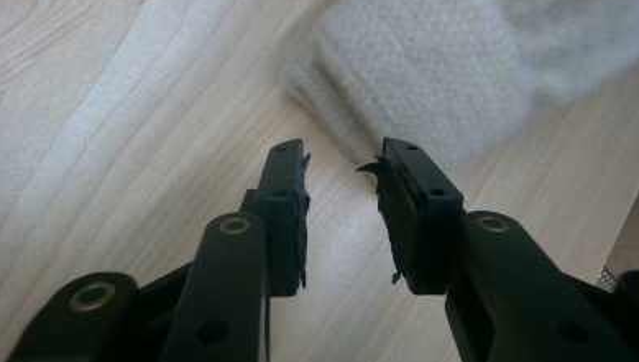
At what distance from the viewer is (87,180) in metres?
0.129

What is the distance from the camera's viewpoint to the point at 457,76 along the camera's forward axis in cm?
13.7

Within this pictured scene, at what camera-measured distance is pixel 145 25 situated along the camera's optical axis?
13.9 centimetres

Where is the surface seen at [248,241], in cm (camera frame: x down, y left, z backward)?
(1.2, 1.4, -7.1)

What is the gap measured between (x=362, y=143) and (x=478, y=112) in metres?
0.048

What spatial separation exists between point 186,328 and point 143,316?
0.059 ft

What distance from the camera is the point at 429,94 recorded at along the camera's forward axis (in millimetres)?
137

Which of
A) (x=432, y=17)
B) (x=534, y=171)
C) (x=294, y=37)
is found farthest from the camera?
(x=534, y=171)

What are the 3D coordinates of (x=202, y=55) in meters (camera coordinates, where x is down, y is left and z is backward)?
(-0.052, 0.048, -0.144)

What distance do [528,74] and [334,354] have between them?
0.461ft

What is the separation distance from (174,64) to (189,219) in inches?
2.44

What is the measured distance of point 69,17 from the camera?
0.132 m

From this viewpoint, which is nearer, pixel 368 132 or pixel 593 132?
pixel 368 132

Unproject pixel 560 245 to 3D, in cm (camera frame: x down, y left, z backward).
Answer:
(3.3, -12.3, -18.1)

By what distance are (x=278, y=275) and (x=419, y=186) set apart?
3.8 centimetres

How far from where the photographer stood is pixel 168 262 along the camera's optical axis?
0.436ft

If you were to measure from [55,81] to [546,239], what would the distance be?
0.228 meters

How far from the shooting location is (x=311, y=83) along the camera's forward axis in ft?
0.444

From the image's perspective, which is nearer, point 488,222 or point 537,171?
point 488,222

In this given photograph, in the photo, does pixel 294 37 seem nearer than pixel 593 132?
Yes

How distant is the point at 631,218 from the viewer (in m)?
0.208

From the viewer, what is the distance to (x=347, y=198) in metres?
0.155

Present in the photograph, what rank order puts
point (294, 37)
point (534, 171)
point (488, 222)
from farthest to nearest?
1. point (534, 171)
2. point (294, 37)
3. point (488, 222)
